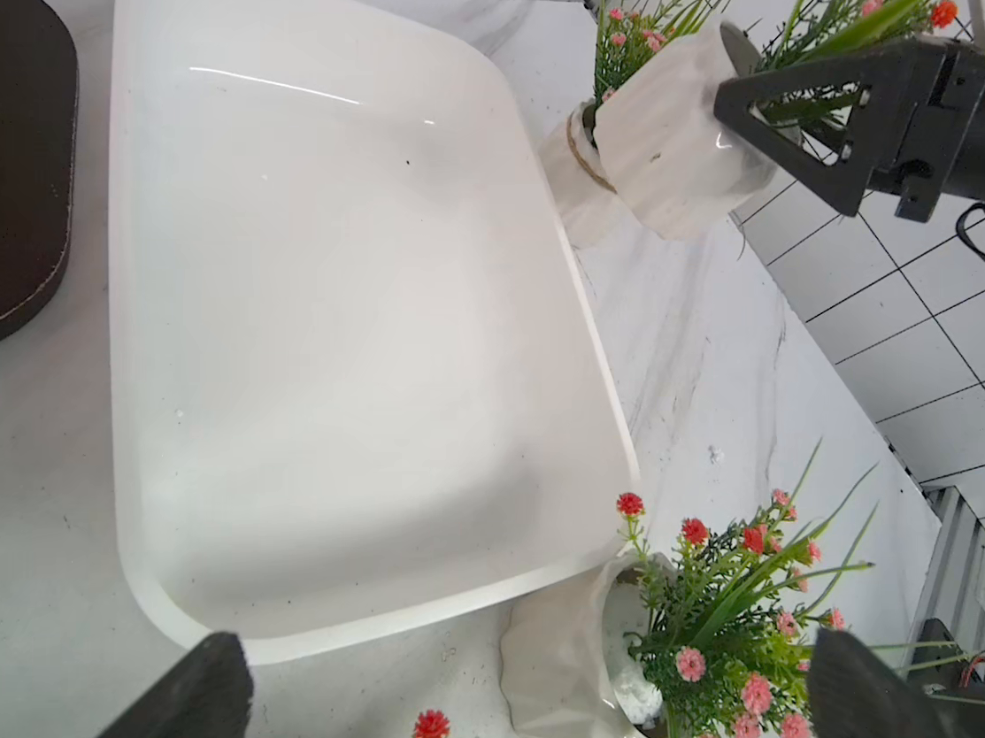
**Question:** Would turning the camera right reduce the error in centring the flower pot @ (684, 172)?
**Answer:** Yes.

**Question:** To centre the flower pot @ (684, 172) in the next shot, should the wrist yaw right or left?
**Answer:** Right.

